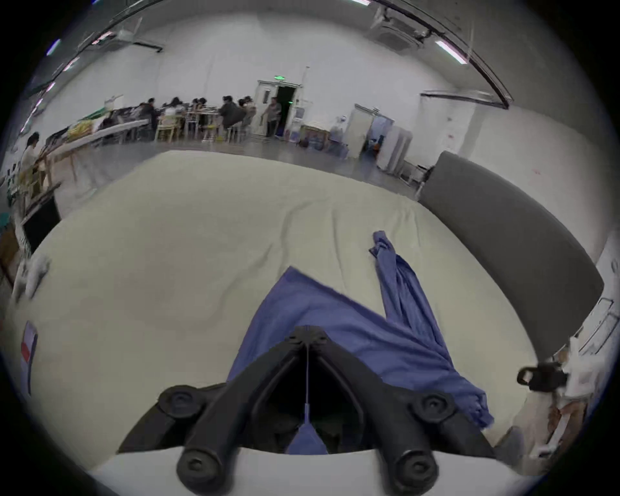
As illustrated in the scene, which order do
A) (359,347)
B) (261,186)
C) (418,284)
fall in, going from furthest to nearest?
1. (261,186)
2. (418,284)
3. (359,347)

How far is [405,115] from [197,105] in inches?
297.67

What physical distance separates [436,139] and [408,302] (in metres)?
9.242

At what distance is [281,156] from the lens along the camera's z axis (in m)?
3.687

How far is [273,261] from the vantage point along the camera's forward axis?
15.49 inches

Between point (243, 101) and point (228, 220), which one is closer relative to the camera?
point (228, 220)

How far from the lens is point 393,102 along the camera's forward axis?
5.131m

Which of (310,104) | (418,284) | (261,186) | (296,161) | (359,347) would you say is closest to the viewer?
(359,347)

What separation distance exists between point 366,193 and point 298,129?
610.0cm

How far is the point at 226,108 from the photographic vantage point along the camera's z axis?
123.66 inches

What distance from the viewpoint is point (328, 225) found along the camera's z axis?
579mm

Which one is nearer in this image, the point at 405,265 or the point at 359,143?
the point at 405,265

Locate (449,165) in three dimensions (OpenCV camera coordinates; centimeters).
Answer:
(102.8, -61.1, 100.4)

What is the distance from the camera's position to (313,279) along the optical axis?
374 mm

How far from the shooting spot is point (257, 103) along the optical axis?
16.667 ft

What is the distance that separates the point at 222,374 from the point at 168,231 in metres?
0.361

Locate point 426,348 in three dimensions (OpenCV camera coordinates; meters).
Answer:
(0.234, 0.201, 0.286)

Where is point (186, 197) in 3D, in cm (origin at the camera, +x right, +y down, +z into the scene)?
(-41.2, -17.2, 50.5)

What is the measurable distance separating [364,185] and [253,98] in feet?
21.936

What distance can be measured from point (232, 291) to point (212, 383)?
164mm

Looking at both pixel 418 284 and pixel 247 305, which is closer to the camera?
pixel 247 305

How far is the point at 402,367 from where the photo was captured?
25.1 centimetres

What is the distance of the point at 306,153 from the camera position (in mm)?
4804
